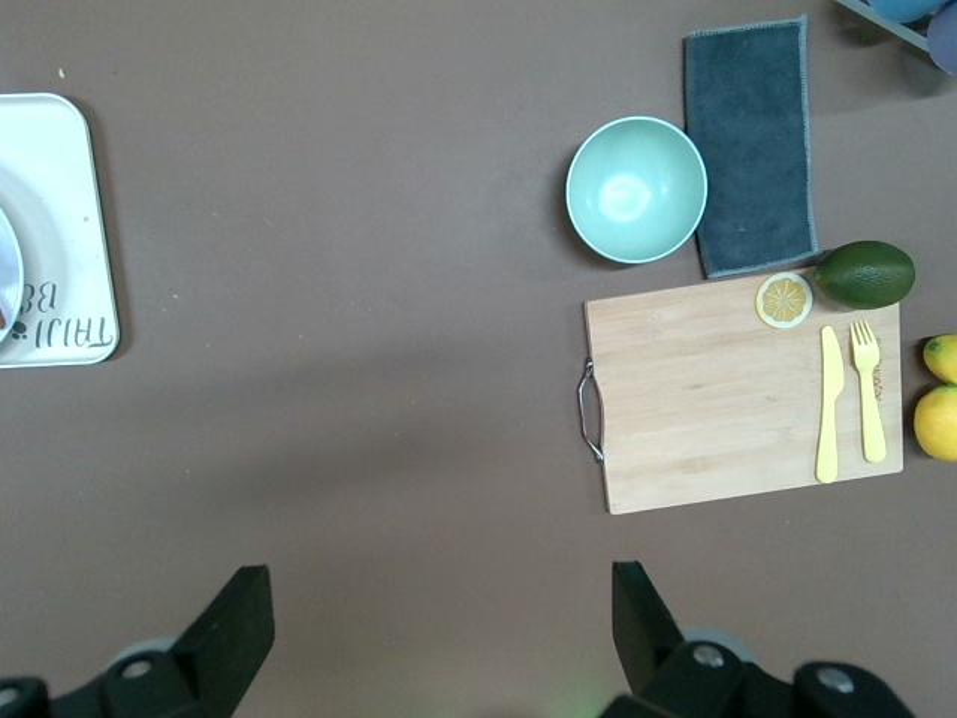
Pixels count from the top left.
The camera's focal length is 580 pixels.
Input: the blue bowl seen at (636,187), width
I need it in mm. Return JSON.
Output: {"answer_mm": 133}
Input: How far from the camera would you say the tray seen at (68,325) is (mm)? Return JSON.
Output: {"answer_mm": 594}
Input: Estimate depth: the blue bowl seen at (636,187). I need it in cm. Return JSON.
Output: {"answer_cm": 58.0}
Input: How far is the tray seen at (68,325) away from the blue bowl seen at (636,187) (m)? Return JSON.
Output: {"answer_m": 0.600}
